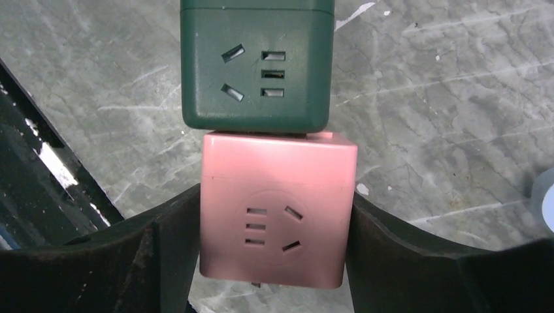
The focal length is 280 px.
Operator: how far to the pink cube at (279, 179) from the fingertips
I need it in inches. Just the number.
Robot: 1.8
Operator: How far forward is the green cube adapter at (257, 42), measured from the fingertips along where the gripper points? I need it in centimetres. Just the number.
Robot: 0.8
